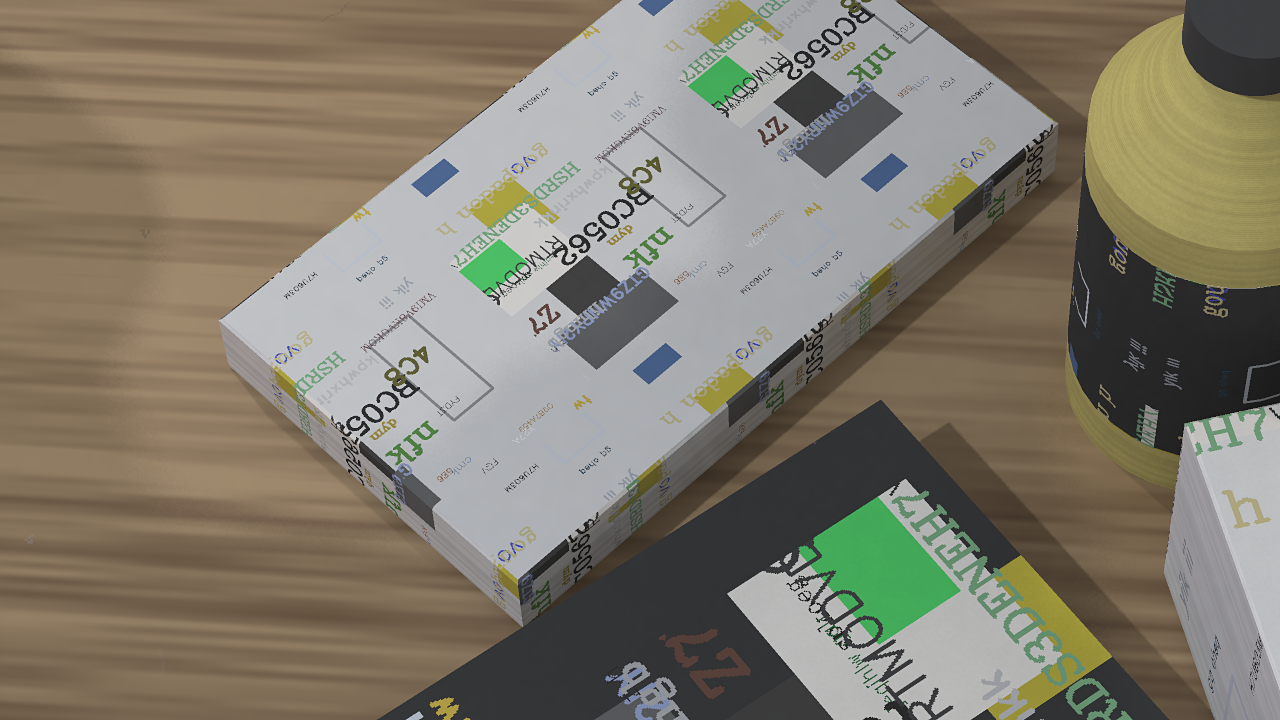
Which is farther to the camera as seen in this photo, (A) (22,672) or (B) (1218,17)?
(A) (22,672)

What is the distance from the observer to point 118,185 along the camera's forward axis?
1.021m

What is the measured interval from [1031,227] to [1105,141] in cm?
11.6

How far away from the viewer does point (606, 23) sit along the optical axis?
101.6 centimetres

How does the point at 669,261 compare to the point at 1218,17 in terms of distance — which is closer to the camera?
the point at 1218,17

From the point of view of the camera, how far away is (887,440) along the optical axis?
37.24 inches

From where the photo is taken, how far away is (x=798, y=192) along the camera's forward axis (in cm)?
98.6

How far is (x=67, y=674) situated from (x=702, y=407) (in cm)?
16.0

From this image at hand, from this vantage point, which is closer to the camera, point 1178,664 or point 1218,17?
point 1218,17

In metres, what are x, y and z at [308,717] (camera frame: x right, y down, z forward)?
(-0.076, 0.082, 0.937)

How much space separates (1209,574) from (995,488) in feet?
0.253

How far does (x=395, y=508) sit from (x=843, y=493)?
10.7 cm

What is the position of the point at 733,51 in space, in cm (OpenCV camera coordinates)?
(2.3, -7.6, 101.0)

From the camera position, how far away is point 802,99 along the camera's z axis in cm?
100.1

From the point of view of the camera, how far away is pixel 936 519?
934 mm

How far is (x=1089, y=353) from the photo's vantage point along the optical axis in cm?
94.4

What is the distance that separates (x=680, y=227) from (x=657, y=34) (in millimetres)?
59

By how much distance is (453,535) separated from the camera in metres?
0.942

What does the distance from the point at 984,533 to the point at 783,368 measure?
0.221 ft

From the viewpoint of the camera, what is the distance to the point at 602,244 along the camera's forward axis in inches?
38.57

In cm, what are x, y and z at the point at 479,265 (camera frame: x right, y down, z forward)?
(-3.8, -2.3, 97.8)
